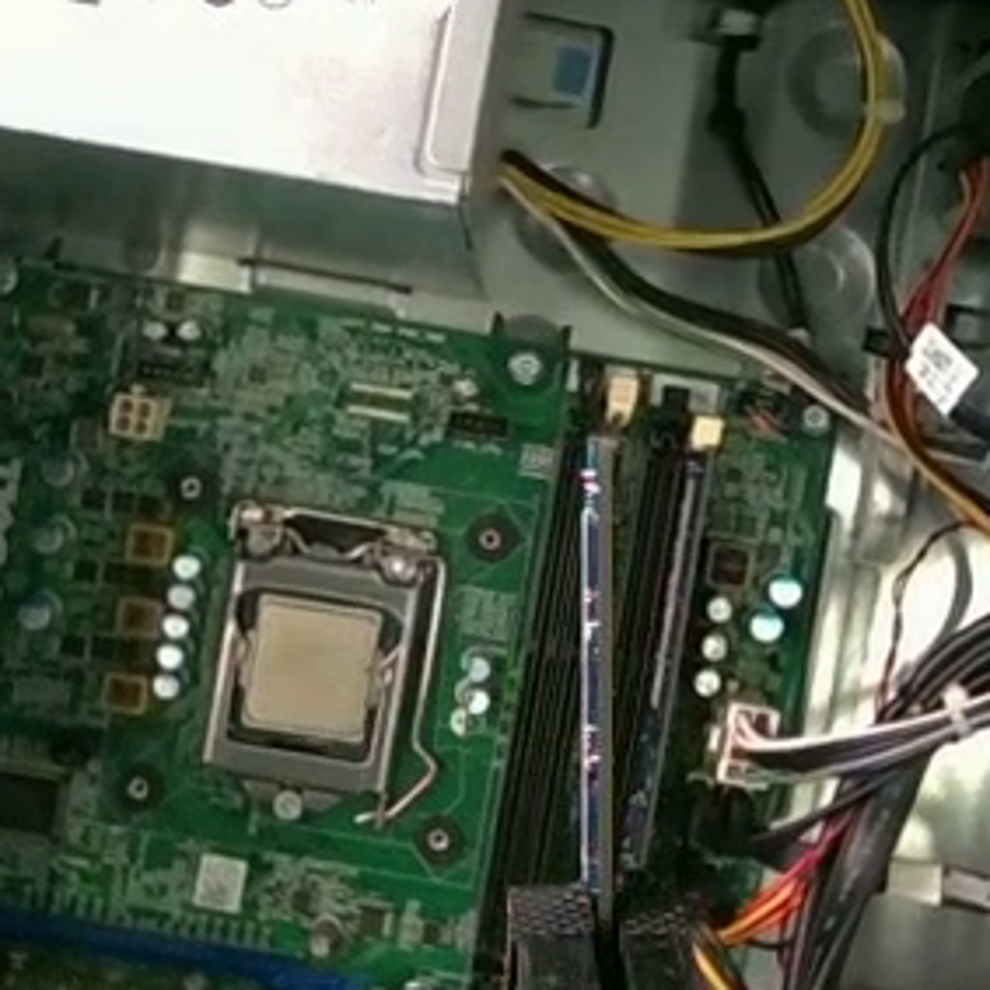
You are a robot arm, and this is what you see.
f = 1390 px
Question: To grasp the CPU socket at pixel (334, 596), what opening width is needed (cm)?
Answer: 5 cm

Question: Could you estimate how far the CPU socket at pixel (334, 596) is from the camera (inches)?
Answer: 13 in

